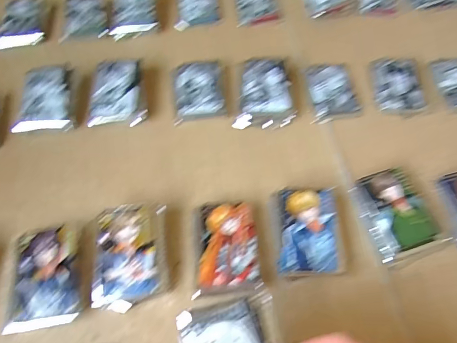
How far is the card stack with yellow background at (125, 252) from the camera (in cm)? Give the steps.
Endpoints: (124, 204), (124, 313)
Actual size ≈ 10.6 cm
Size in the image = 313 − 204 = 109 px
Focal length ≈ 390 px
Depth = focal length × actual size / size in the image = 390 × 10.6 / 109 = 37.9 cm
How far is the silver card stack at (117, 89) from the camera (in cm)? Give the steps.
Endpoints: (130, 59), (130, 126)
Actual size ≈ 8.5 cm
Size in the image = 126 − 59 = 67 px
Depth = focal length × actual size / size in the image = 390 × 8.5 / 67 = 49.5 cm
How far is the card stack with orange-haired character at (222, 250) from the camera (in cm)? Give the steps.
Endpoints: (226, 202), (226, 292)
Actual size ≈ 9.0 cm
Size in the image = 292 − 202 = 90 px
Depth = focal length × actual size / size in the image = 390 × 9.0 / 90 = 39.0 cm
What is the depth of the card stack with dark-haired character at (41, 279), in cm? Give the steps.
Endpoints: (42, 228), (42, 328)
Actual size ≈ 9.4 cm
Size in the image = 328 − 228 = 100 px
Depth = focal length × actual size / size in the image = 390 × 9.4 / 100 = 36.7 cm
